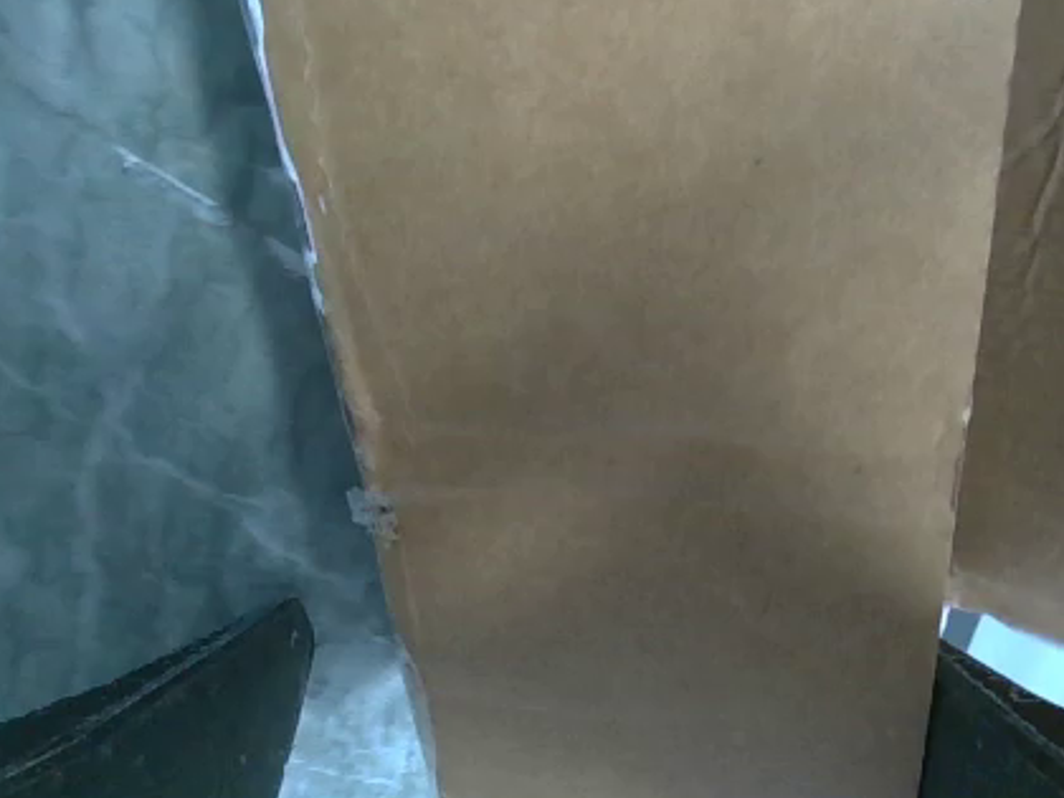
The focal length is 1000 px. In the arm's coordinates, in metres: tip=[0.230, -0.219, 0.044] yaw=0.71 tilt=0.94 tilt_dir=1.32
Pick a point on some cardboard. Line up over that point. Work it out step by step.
Cardboard: at (647, 168)
Going straight down, the gripper lands at: (585, 635)
Gap right in the image ≈ -0.017 m (measured parallel to the ground, though from here the point appears right of the landing spot)
Gap up in the image ≈ 0.067 m
Image right, in the arm's axes = (cos(yaw), sin(yaw)) = (cos(0.71), sin(0.71)) = (0.758, 0.652)
Image up, in the arm's axes = (-sin(yaw), cos(yaw)) = (-0.652, 0.758)
Move = gap right · image right + gap up · image up = -0.017 · (0.758, 0.652) + 0.067 · (-0.652, 0.758) = (-0.057, 0.040) m
New position = tip + move = (0.230, -0.219) + (-0.057, 0.040) = (0.173, -0.179) m
Distance to move = √((-0.057)² + 0.040²) = 0.070 m
Already lined up (within 0.02 m)? 0.070 ≥ 0.02, so no
